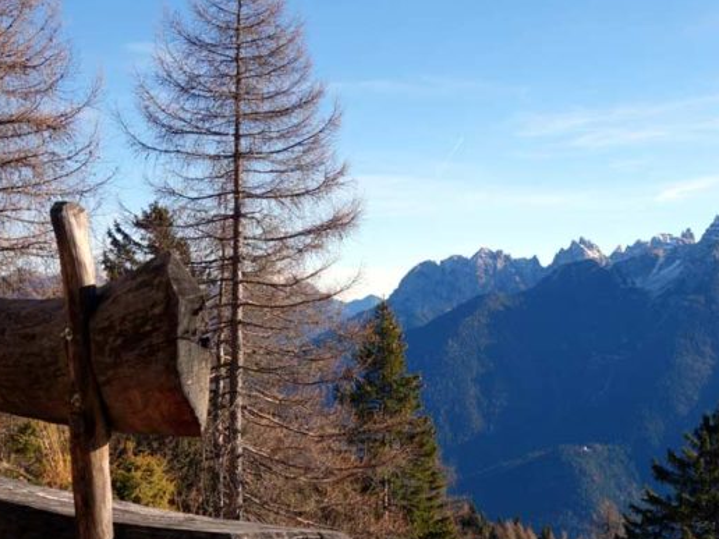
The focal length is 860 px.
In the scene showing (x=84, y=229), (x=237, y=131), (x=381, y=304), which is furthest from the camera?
(x=381, y=304)

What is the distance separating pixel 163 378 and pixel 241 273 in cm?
1300

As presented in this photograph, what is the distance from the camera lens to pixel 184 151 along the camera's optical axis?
16.0m

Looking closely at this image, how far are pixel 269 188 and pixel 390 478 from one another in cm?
819

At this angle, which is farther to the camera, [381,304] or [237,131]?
[381,304]

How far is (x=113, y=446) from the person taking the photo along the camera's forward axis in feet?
68.8

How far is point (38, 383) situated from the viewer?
11.9 ft

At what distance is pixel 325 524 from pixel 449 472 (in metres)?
16.9

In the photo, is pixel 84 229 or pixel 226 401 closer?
pixel 84 229

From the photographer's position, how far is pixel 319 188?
1601cm

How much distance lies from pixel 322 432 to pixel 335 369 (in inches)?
48.8

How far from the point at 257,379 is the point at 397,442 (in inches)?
136

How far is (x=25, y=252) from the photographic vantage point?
13707 mm

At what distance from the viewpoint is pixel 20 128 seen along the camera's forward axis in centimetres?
1295

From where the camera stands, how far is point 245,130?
52.3 feet

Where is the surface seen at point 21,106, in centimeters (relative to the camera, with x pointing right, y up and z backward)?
(-507, 246, -1324)

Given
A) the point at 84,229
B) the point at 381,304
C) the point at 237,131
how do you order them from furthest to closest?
the point at 381,304 > the point at 237,131 > the point at 84,229

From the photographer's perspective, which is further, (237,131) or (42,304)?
(237,131)

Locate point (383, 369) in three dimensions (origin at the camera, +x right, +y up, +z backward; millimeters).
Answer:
(982, -3920, -33480)

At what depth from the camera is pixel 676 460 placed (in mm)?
31916

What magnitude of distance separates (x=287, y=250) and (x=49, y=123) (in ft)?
16.2

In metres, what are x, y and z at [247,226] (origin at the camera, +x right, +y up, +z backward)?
(-2.06, 0.80, -16.04)

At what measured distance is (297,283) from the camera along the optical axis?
16280mm
